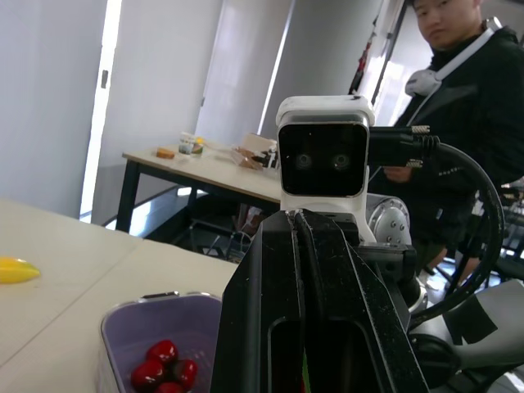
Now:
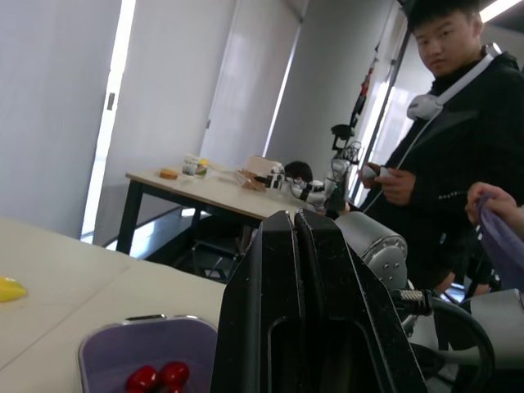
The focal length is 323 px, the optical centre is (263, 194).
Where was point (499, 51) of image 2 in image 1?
[500, 26]
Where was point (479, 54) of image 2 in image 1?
[479, 28]
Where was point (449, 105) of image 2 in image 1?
[447, 80]
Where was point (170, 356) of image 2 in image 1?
[185, 330]
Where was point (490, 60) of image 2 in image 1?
[490, 34]
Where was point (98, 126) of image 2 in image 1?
[93, 105]
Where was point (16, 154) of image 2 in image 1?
[12, 135]
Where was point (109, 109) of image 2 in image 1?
[102, 87]
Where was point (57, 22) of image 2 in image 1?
out of view
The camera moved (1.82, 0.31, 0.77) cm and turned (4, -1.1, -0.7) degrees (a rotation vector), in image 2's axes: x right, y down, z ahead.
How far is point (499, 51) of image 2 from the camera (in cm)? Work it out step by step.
Match in image 1: (500, 26)
Lens distortion: small
With the camera's turn undone = (500, 26) rotated by (-4, 1.1, 0.7) degrees = (504, 54)
Disparity in x = 504 - 499 = 5 px, too small to triangulate
Estimated depth: about 88.7 cm
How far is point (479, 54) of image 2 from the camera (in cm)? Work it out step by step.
Match in image 1: (479, 28)
Lens distortion: small
With the camera's turn undone = (479, 28) rotated by (-4, 1.1, 0.7) degrees = (483, 56)
Disparity in x = 483 - 479 = 4 px, too small to triangulate
Estimated depth: about 90.2 cm
